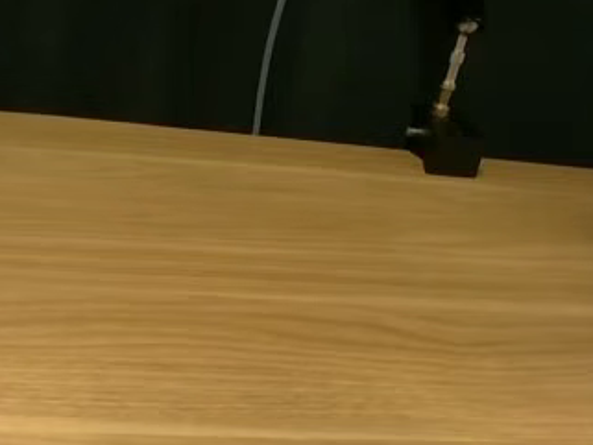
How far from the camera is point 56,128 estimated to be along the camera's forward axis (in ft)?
1.844

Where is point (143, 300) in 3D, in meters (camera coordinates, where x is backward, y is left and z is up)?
(-0.385, 0.083, -0.042)

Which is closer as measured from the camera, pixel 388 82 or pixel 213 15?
pixel 213 15

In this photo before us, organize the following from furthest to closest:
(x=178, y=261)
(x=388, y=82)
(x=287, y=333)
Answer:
(x=388, y=82), (x=178, y=261), (x=287, y=333)

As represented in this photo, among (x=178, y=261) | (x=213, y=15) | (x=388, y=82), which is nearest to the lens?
(x=178, y=261)

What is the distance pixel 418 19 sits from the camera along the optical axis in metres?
0.666

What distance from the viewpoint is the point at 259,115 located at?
678mm

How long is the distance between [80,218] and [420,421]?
24.0cm

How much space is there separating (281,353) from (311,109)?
1.186 ft

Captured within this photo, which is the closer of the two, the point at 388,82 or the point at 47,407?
the point at 47,407

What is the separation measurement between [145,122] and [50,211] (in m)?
0.228

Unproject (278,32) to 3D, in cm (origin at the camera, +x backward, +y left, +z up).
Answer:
(-64.6, 1.8, 16.6)

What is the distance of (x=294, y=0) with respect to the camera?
63.7 cm

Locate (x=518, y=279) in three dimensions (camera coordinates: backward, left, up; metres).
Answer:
(-0.484, -0.143, -0.038)

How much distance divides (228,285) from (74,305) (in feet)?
0.293

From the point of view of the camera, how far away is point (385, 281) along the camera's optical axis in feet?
1.475

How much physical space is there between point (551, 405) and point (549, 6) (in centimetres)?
44.4

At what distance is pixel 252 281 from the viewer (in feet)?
1.381

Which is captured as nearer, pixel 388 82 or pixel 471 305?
pixel 471 305

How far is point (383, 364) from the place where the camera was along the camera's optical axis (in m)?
0.376

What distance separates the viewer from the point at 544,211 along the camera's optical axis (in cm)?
59.2

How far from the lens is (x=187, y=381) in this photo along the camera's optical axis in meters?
0.334

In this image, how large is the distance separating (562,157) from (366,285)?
0.412 m
